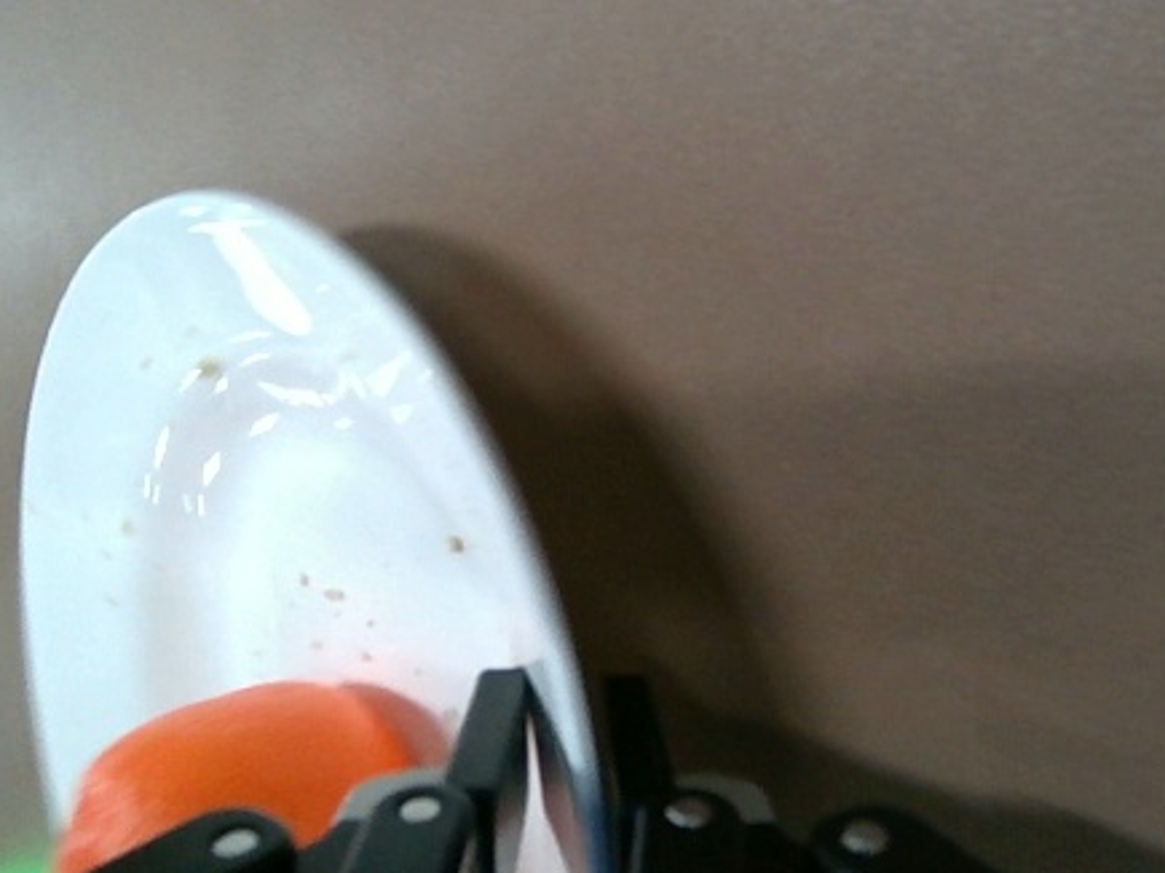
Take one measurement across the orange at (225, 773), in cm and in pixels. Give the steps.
Physical size: about 5.6 cm
Endpoints: (79, 796), (405, 745)
Apparent size = sqrt((405 - 79)^2 + (796 - 745)^2) = 330 px
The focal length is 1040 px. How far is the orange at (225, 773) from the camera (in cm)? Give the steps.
Depth = focal length * physical size / apparent size = 1040 * 5.6 / 330 = 17.6 cm
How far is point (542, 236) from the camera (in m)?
0.175
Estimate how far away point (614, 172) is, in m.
0.161
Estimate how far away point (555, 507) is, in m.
0.183
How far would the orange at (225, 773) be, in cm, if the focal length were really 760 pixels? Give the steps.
Depth = focal length * physical size / apparent size = 760 * 5.6 / 330 = 12.9 cm
